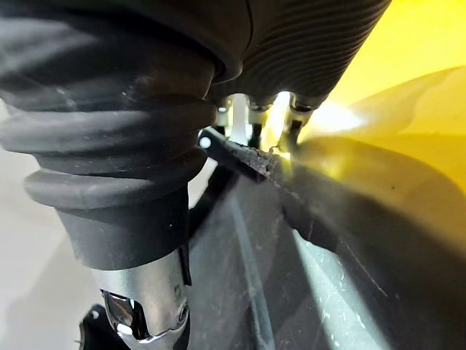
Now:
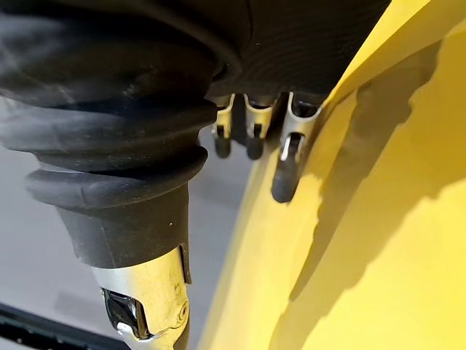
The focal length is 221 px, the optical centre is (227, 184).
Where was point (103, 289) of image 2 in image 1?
on the gripper
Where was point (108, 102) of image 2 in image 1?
on the gripper
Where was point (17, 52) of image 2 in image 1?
on the gripper
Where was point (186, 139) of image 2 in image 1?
on the gripper
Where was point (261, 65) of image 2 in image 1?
on the gripper
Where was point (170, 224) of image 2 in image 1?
on the gripper
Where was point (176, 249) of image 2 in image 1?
on the gripper
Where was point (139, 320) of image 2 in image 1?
on the gripper
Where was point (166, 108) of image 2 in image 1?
on the gripper
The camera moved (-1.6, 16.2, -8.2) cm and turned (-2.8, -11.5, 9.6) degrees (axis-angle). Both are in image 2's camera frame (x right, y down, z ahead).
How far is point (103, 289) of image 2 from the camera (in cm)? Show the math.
Same point in image 1: it moves with the camera, so can't triangulate
Estimated depth ≈ 7.5 cm
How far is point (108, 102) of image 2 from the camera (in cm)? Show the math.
Same point in image 1: it moves with the camera, so can't triangulate
Estimated depth ≈ 4.8 cm
